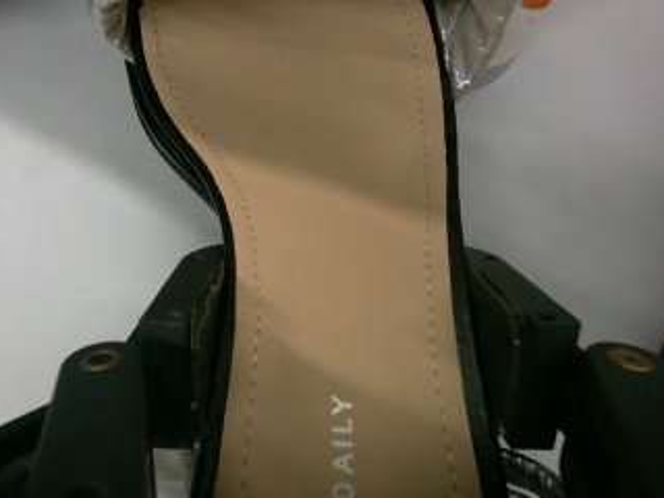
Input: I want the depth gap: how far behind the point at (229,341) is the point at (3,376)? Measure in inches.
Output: 1.9
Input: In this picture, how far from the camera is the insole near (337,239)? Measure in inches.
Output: 3.5
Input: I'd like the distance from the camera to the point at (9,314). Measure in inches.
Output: 5.2
